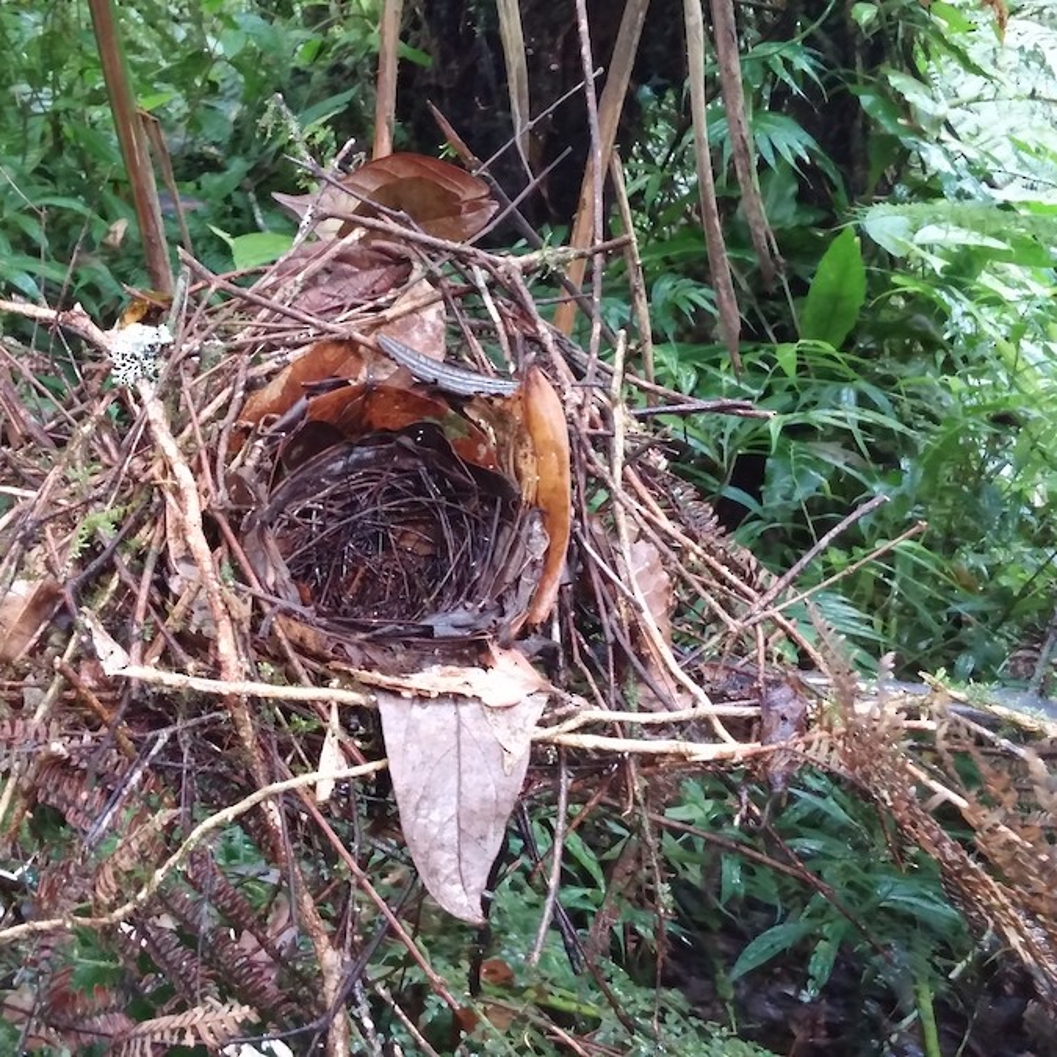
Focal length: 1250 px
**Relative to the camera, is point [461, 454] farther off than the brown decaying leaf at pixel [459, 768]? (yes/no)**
yes

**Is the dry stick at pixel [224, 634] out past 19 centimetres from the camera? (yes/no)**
yes

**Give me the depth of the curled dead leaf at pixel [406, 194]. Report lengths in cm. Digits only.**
60.8

